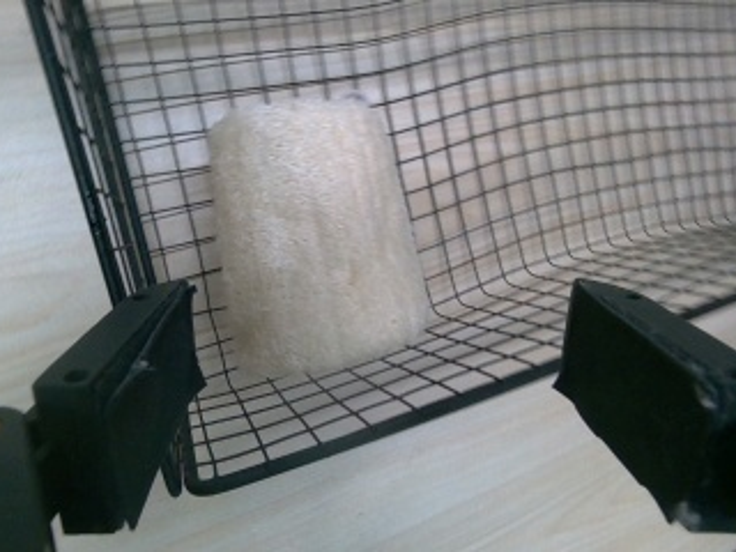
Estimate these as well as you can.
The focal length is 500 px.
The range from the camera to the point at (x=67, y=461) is 6.2cm.
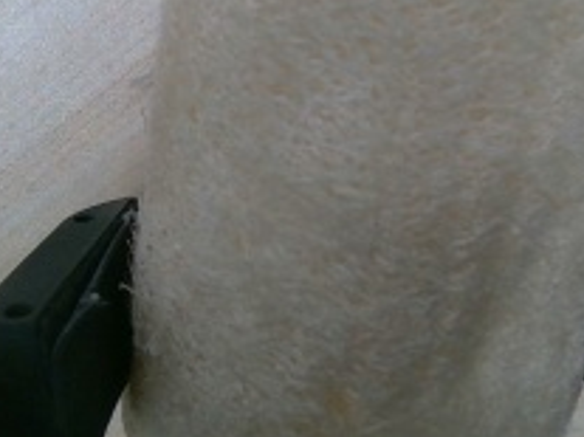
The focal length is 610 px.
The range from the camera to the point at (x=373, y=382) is 6.6cm.
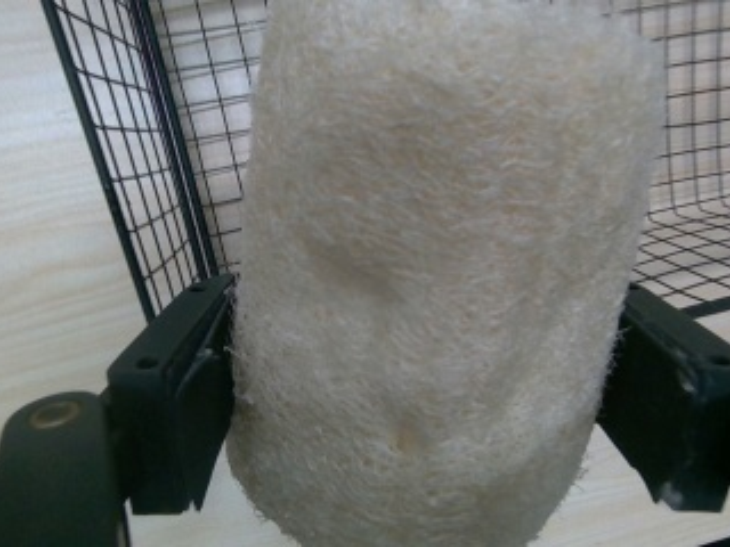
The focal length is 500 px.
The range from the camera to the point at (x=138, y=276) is 12.6cm.
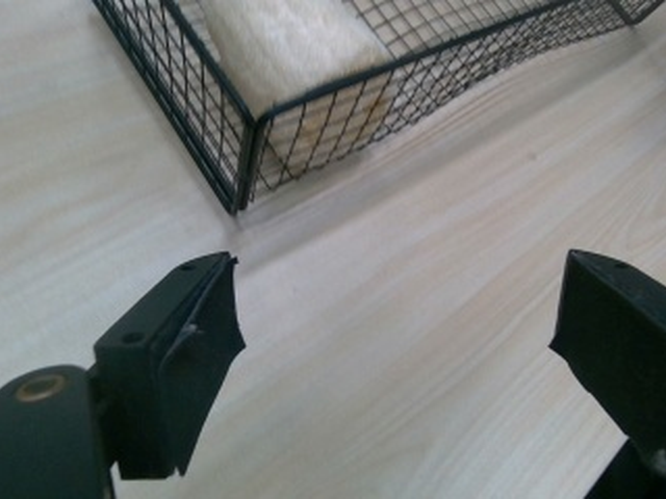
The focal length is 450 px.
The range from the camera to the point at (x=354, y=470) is 18.8cm.
